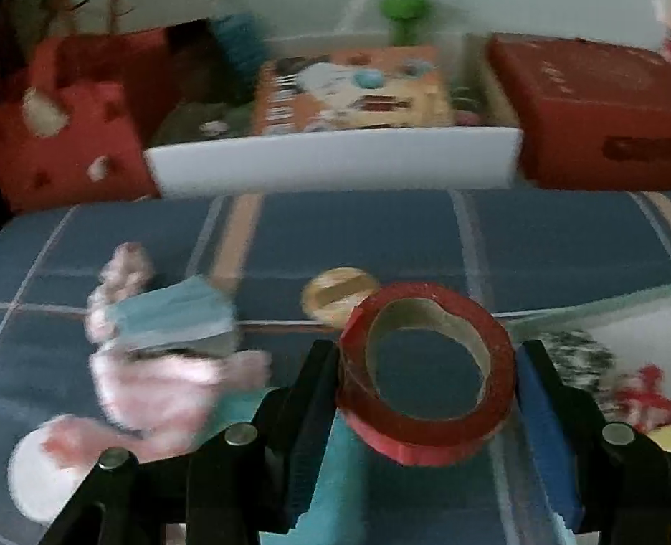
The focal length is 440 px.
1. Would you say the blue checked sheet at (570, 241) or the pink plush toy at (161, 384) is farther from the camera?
the blue checked sheet
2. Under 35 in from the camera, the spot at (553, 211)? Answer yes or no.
yes
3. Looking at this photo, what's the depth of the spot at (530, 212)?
14.9 in
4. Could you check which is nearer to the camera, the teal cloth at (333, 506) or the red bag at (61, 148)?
the teal cloth
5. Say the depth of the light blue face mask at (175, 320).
11.8 in
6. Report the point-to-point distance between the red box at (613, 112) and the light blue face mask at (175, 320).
20.1 in
